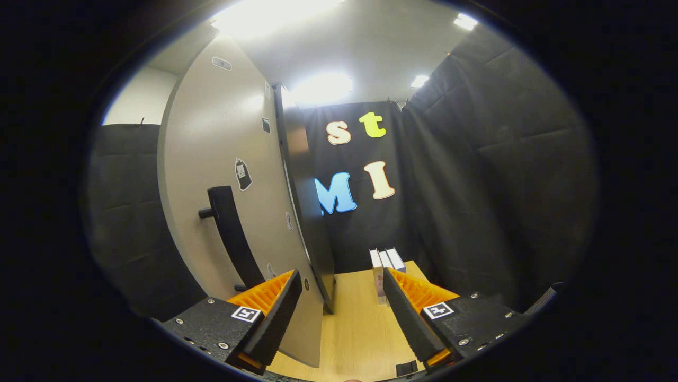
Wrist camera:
From where the picture was taken, the small white box @ column 385, row 263 is about 484 mm away.
A string stretched from pixel column 416, row 150 to the pale wooden table @ column 365, row 323 would measure 1134 mm.
How much farther pixel column 399, row 178 is than the pale wooden table @ column 365, row 323 from the camera: 694 mm.
The camera is separated from pixel column 416, row 150 by 1057 mm.
